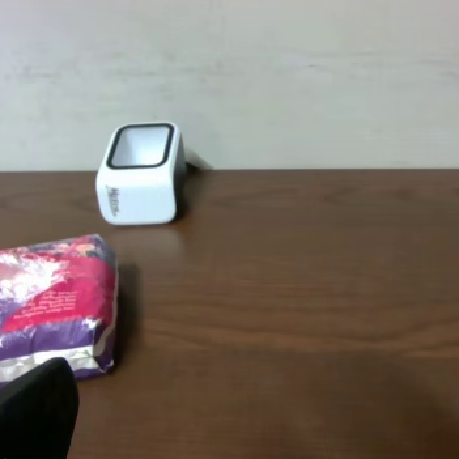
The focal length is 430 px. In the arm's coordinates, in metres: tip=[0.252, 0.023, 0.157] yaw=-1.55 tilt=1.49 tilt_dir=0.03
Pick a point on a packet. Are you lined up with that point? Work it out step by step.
Packet: pixel (18, 307)
Going straight down, the gripper lands: below the image
Offset right in the image ≈ -0.183 m
Offset up in the image ≈ 0.158 m
Image right, in the arm's axes = (cos(yaw), sin(yaw)) = (cos(-1.55), sin(-1.55)) = (0.021, -1.000)
Image up, in the arm's axes = (-sin(yaw), cos(yaw)) = (1.000, 0.021)
Move = offset right × image right + offset up × image up = -0.183 × (0.021, -1.000) + 0.158 × (1.000, 0.021) = (0.154, 0.186) m
New position = tip + move = (0.252, 0.023) + (0.154, 0.186) = (0.406, 0.209) m
Length of the move = √(0.154² + 0.186²) = 0.241 m
Lined up (within 0.02 m)? 0.241 ≥ 0.02, so no
